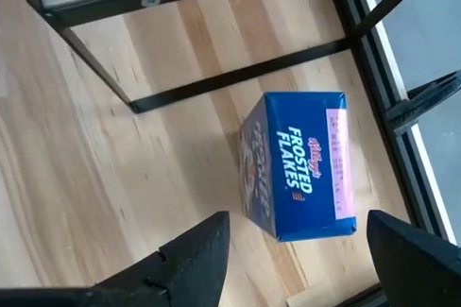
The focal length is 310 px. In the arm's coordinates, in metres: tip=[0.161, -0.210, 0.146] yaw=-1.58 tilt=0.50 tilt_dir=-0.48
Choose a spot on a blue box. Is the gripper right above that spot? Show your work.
Blue box: pixel (296, 170)
Where the gripper would land: (276, 215)
Gap right in the image ≈ 0.009 m
Gap up in the image ≈ 0.022 m
Image right, in the arm's axes = (cos(yaw), sin(yaw)) = (cos(-1.58), sin(-1.58)) = (-0.009, -1.000)
Image up, in the arm's axes = (-sin(yaw), cos(yaw)) = (1.000, -0.009)
Move = gap right * image right + gap up * image up = 0.009 * (-0.009, -1.000) + 0.022 * (1.000, -0.009) = (0.022, -0.009) m
New position = tip + move = (0.161, -0.210) + (0.022, -0.009) = (0.183, -0.219) m
Length of the move = sqrt(0.022^2 + (-0.009)^2) = 0.024 m
Lined up (within 0.02 m)? 0.024 >= 0.02, so no
